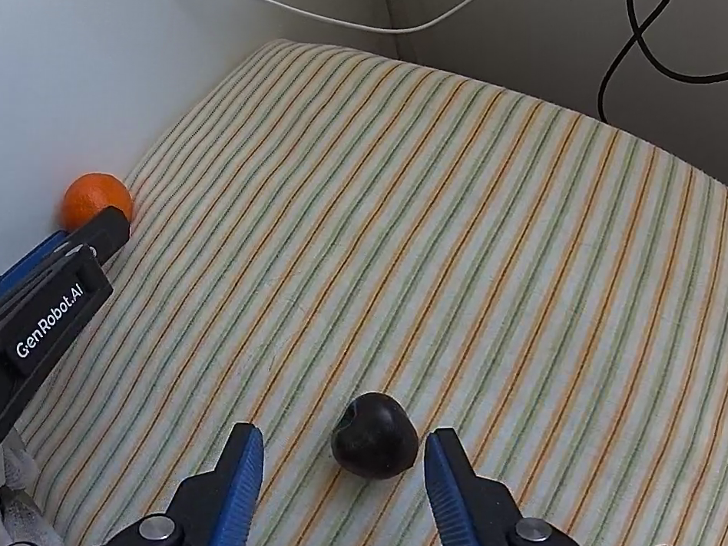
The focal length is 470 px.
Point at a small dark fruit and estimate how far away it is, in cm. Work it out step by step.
Pixel: (374, 444)
Opposite edges: (356, 474), (399, 403)
Size in the image = √((399 − 356)² + (474 − 403)²) = 83 px
Real size ≈ 2.4 cm
Distance = focal length × real size ÷ size in the image = 470 × 2.4 ÷ 83 = 13.6 cm
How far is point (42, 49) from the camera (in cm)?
15.7
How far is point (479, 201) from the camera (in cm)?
16.9
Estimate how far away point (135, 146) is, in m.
0.23
